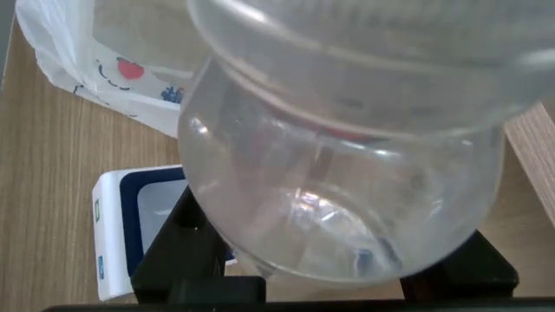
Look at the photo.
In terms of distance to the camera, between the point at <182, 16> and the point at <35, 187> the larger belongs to the point at <182, 16>.
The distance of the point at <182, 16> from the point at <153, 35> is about 2.5 inches.
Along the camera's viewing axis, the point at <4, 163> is 9.7 inches out.
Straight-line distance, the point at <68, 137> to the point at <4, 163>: 2.1 inches.
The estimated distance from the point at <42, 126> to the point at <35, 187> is 2.4 inches.
